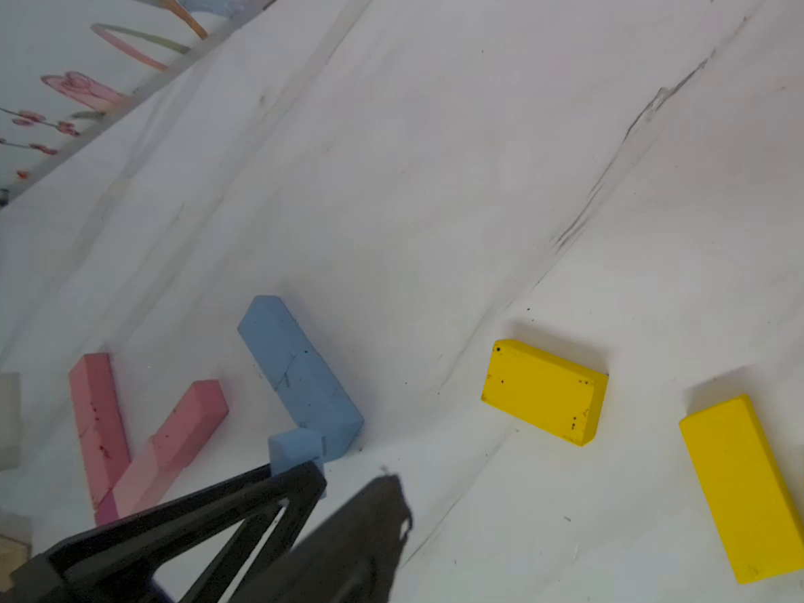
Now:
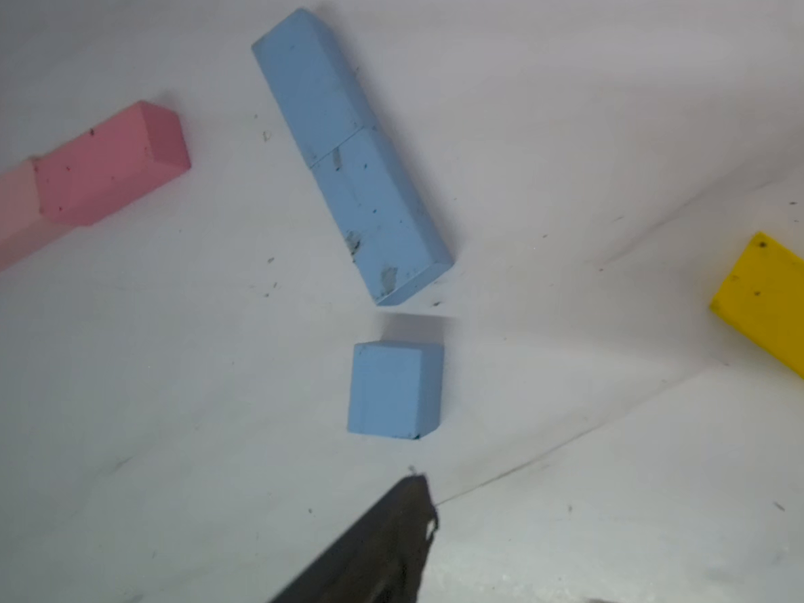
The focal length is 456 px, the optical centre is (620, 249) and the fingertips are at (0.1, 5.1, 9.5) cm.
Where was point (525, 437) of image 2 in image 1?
[422, 521]
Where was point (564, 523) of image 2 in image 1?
[454, 573]
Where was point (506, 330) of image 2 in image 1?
[398, 453]
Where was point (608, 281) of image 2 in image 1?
[443, 400]
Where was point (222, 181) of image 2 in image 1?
[246, 412]
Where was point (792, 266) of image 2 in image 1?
[515, 356]
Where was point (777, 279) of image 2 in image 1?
[510, 367]
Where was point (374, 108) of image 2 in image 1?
[309, 336]
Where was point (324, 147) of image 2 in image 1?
[279, 375]
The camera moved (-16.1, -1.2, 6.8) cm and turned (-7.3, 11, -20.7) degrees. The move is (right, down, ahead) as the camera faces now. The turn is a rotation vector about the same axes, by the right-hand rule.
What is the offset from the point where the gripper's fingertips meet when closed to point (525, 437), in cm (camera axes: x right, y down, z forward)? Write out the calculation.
Match in image 1: (422, 521)
Lens distortion: small
Corrected for the turn = (422, 521) rotated by (7.3, -11, 20.7) degrees = (241, 370)
Shift in x = 241 - 525 = -284 px
Pixels from centre = 241 - 620 = -379 px
Depth = (focal length * move right - pixels from centre * move ahead) / shift = (456 * (-16.1) - (-379) * 6.8) / (-284) = (-7341.6 - (-2577.2)) / (-284) = -4764.4 / (-284) = 16.8 cm
Right of the camera: about -3.5 cm
Down from the camera: about 6.5 cm
From the fingertips = (right, down, depth) - fingertips = (-3.5, 6.5, 16.8) - (0.1, 5.1, 9.5) = (-3.6, 1.4, 7.3) cm
Between the fingers? no
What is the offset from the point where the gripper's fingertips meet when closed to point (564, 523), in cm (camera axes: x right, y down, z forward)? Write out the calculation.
Match in image 1: (454, 573)
Lens distortion: small
Corrected for the turn = (454, 573) rotated by (7.3, -11, 20.7) degrees = (262, 428)
Shift in x = 262 - 564 = -302 px
Pixels from centre = 262 - 620 = -358 px
Depth = (focal length * move right - pixels from centre * move ahead) / shift = (456 * (-16.1) - (-358) * 6.8) / (-302) = (-7341.6 - (-2434.4)) / (-302) = -4907.2 / (-302) = 16.2 cm
Right of the camera: about -2.0 cm
Down from the camera: about 9.1 cm
From the fingertips = (right, down, depth) - fingertips = (-2.0, 9.1, 16.2) - (0.1, 5.1, 9.5) = (-2.1, 4.0, 6.7) cm
Between the fingers? no
